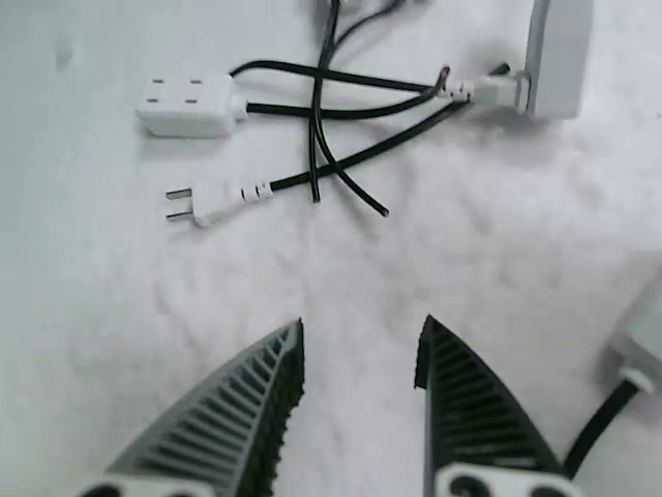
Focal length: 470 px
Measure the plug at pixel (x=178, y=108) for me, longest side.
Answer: roughly 0.054 metres
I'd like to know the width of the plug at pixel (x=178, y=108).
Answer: roughly 0.029 metres
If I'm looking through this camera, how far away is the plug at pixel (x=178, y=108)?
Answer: roughly 0.235 metres
